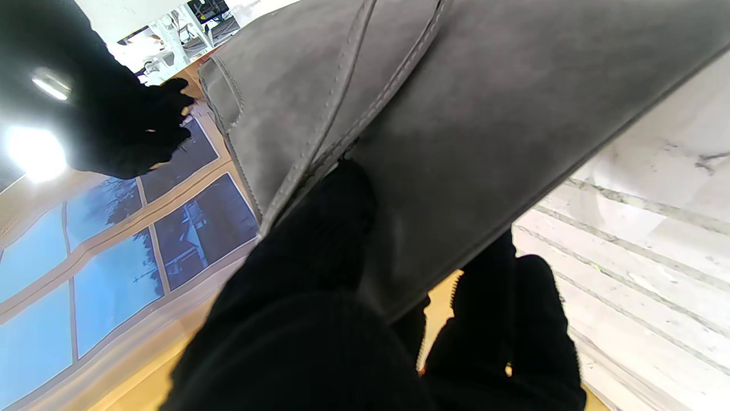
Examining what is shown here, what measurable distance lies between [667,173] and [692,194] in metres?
0.015

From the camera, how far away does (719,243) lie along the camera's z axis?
6.27 inches

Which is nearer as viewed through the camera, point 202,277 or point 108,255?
point 202,277

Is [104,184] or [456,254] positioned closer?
[456,254]

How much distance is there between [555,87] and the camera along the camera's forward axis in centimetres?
11.0

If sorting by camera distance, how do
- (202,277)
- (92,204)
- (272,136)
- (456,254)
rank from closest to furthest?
1. (456,254)
2. (272,136)
3. (202,277)
4. (92,204)

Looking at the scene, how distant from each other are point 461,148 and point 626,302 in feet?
0.826

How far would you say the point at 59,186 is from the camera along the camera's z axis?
92.8 centimetres

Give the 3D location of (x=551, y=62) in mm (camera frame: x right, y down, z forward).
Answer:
(69, -53, 113)

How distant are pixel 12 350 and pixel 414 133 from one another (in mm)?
967

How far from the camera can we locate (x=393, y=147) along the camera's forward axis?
4.75 inches

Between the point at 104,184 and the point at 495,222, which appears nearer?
the point at 495,222

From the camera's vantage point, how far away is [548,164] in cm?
10.0

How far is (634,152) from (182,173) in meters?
0.917

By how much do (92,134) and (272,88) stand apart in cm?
14.3

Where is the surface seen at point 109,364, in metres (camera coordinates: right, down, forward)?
(-0.467, 0.286, 0.566)

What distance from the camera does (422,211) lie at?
0.107m

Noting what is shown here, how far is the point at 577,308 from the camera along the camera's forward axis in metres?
0.328

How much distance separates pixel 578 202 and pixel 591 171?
0.036 metres

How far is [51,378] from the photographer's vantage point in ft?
1.893

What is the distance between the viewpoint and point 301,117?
0.148 meters

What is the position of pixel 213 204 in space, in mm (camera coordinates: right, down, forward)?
(-355, -11, 740)

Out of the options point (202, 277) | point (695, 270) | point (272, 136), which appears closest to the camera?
point (272, 136)
